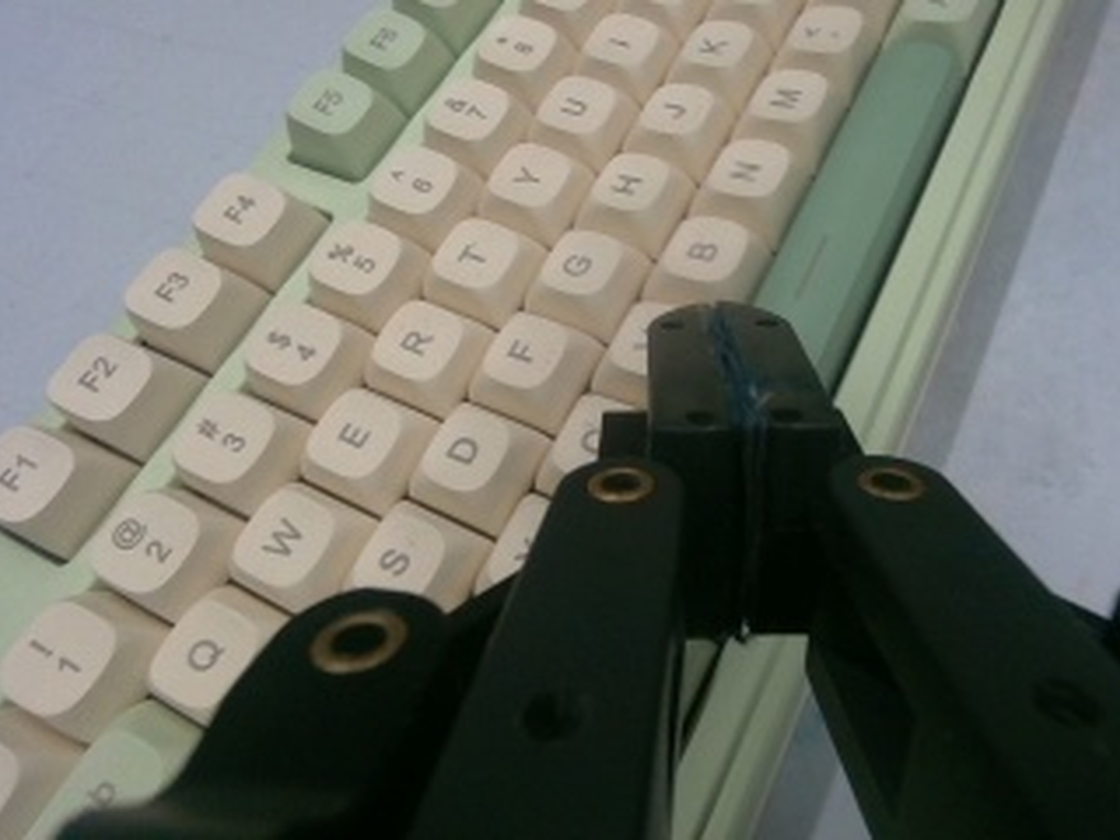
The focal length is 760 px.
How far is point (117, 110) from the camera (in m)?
0.228
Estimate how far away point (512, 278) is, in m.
0.133
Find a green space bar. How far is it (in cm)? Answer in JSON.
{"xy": [848, 194], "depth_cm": 13.0}
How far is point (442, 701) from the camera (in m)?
0.061
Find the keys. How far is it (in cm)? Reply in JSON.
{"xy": [456, 264], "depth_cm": 13.3}
